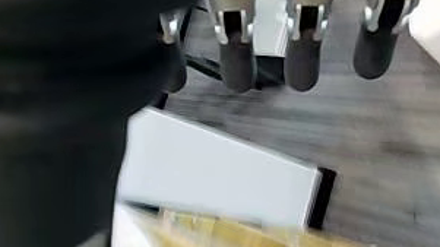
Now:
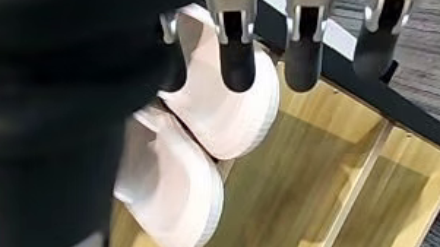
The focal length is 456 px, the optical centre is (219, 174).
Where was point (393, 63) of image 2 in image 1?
[335, 169]
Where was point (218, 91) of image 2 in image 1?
out of view
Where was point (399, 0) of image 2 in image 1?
on the gripper
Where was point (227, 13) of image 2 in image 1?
on the gripper
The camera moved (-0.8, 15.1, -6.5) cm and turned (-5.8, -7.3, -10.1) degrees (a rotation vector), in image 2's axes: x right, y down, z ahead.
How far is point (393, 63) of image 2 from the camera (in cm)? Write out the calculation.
In image 1: (335, 169)
Lens distortion: small
Corrected for the turn = (335, 169) rotated by (5.8, 7.3, 10.1) degrees = (403, 148)
Disparity in y = 148 - 63 = 85 px
Pixels from centre = 148 - 174 = -26 px
Depth = (focal length × move down - pixels from centre × move ahead) / disparity = (456 × 15.1 - (-26) × (-6.5)) / 85 = (6885.6 - 169) / 85 = 6716.6 / 85 = 79.0 cm
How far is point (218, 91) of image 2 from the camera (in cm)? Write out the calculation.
In image 1: out of view, so can't triangulate
Estimated depth ≈ 37.6 cm
